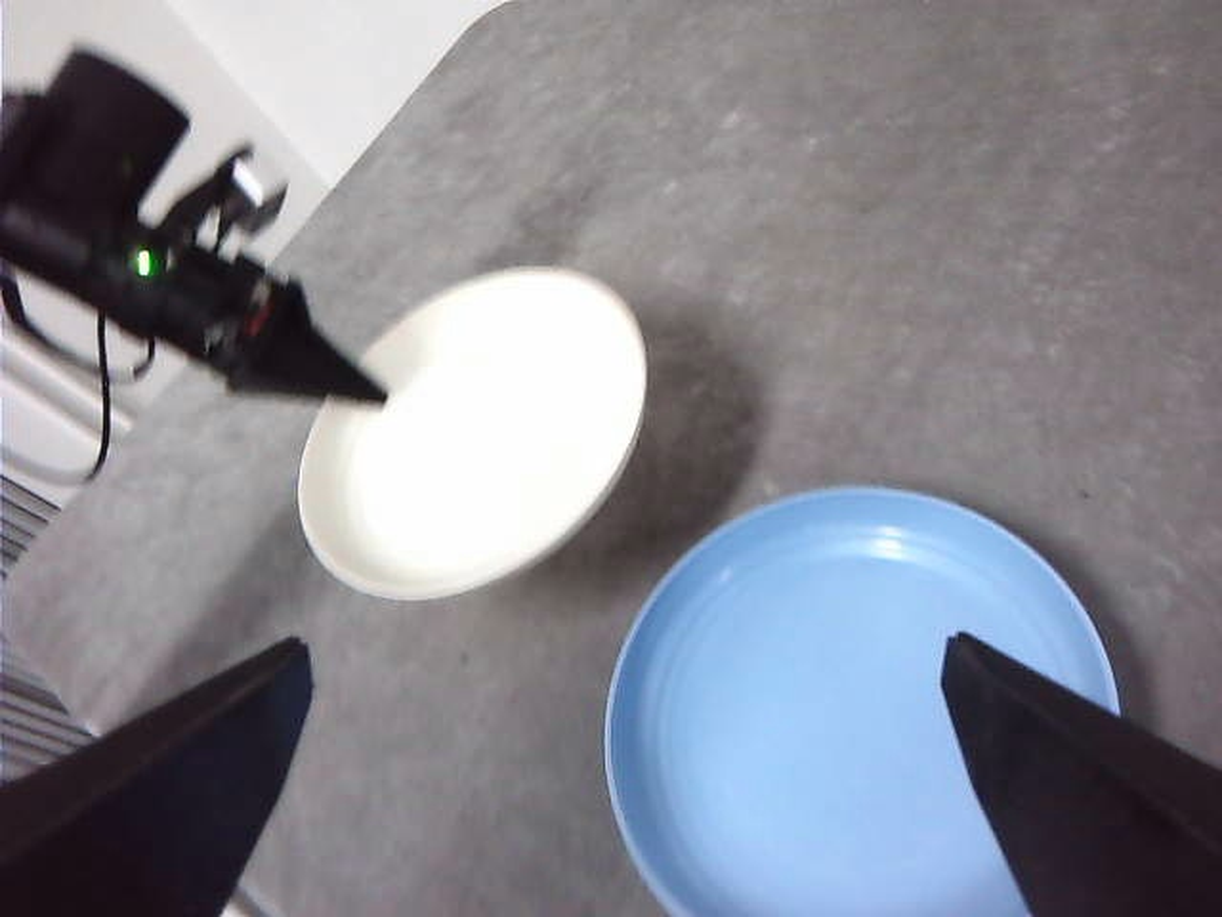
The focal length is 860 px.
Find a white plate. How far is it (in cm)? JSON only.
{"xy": [434, 491], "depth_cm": 46.2}
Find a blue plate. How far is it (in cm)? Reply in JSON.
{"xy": [787, 774], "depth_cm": 35.5}
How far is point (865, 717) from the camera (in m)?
0.353
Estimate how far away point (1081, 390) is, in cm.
39.1
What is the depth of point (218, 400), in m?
0.719
